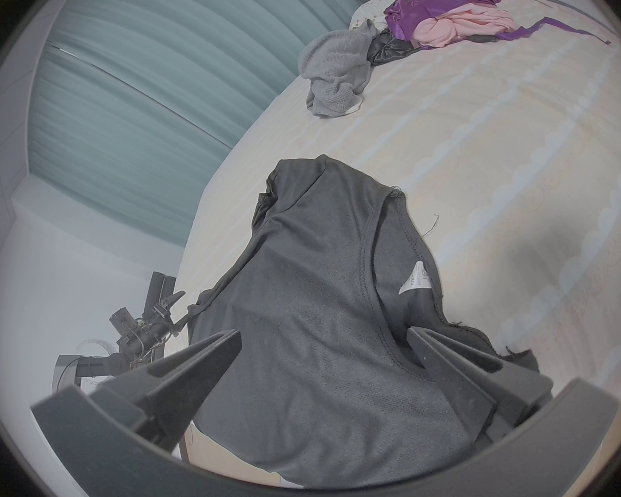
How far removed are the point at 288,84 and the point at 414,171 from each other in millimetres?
1475

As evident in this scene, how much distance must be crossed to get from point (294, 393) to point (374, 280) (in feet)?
0.47

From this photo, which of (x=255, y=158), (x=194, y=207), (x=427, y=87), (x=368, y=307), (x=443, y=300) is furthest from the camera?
(x=194, y=207)

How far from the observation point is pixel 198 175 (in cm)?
154.8

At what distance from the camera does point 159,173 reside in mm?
1414

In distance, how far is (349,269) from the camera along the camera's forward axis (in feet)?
0.55

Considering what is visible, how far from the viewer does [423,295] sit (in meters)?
0.12

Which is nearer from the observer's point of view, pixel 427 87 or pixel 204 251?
pixel 427 87

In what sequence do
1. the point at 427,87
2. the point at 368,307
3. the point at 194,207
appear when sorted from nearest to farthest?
the point at 368,307 < the point at 427,87 < the point at 194,207

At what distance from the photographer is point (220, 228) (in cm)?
53.8

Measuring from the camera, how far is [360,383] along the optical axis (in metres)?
0.12

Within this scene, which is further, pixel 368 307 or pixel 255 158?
pixel 255 158

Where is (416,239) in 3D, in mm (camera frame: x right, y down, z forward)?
(87, -7, 136)

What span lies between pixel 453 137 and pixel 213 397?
1.714ft

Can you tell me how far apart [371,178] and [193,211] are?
2265 millimetres

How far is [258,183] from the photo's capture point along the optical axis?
0.43 meters

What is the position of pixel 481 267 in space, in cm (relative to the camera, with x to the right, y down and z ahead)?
(12.0, 1.4, 9.8)

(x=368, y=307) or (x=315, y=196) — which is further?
(x=315, y=196)

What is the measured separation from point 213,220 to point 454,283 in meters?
0.73

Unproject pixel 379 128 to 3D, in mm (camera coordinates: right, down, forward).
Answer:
(93, -163, 210)

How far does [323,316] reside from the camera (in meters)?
0.17

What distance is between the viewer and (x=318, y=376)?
0.15 meters

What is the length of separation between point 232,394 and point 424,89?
532mm
